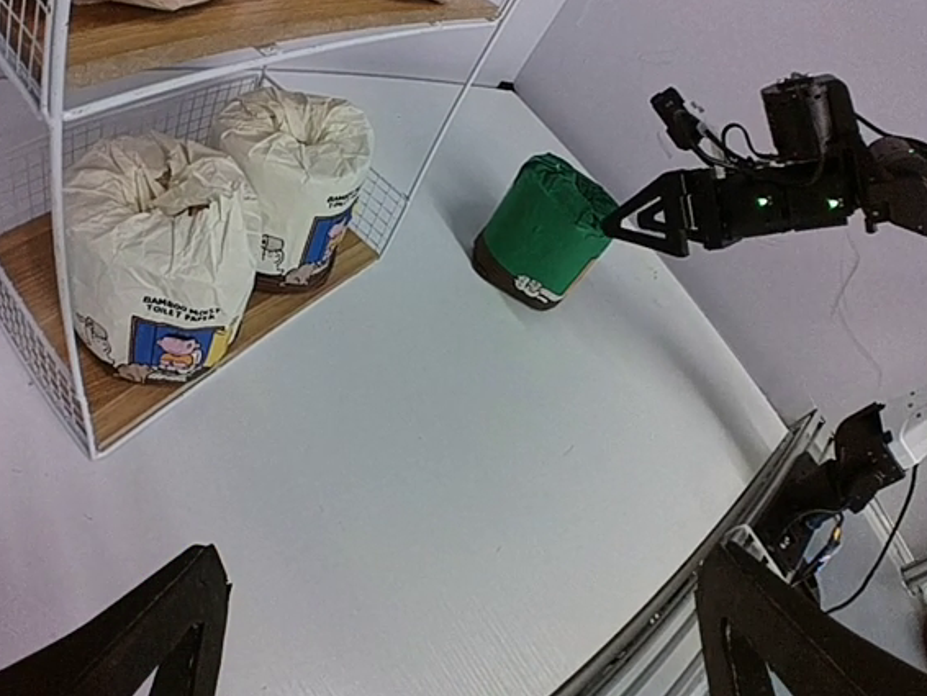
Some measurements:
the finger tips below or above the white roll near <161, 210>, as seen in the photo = below
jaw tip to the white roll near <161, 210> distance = 26.4 cm
